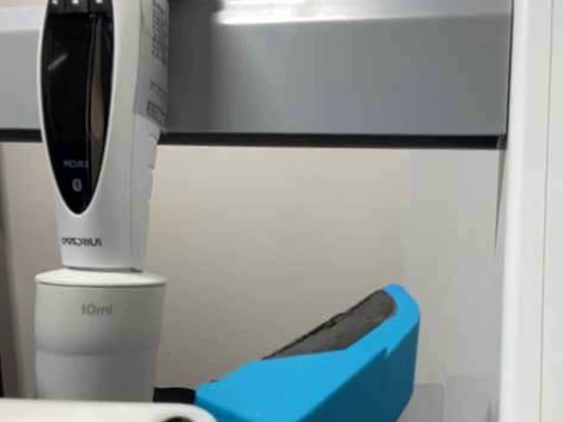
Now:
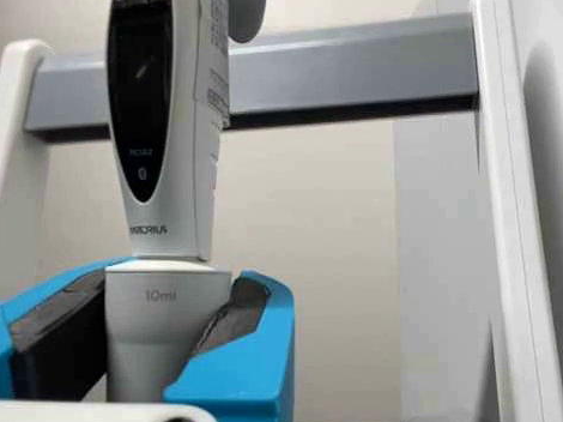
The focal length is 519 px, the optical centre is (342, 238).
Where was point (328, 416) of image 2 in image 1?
hidden
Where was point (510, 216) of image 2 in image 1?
[530, 368]
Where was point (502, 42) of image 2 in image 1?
[557, 53]
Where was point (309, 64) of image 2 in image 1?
[249, 59]
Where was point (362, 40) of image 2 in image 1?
[332, 24]
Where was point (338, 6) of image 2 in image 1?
out of view
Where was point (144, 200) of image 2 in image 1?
moved
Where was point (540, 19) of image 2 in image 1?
out of view
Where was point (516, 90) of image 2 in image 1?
out of view
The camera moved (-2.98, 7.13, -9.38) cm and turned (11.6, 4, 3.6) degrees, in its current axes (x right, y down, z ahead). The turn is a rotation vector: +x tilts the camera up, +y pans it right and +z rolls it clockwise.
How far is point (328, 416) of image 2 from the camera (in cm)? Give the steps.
In image 1: hidden, so can't triangulate
Estimated depth ≈ 87.8 cm
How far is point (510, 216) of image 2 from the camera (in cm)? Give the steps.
In image 1: (530, 368)
Lens distortion: small
With the camera's turn undone = (530, 368) rotated by (-11.6, -4, -3.6) degrees = (513, 471)
Parallax in y = 471 - 216 = 255 px
Pixels from centre = 471 - 238 = 233 px
Depth = (focal length · move down - pixels from centre · move ahead) / parallax = (519 · 7.13 - 233 · (-9.38)) / 255 = (3700.47 - (-2185.54)) / 255 = 5886.01 / 255 = 23.1 cm
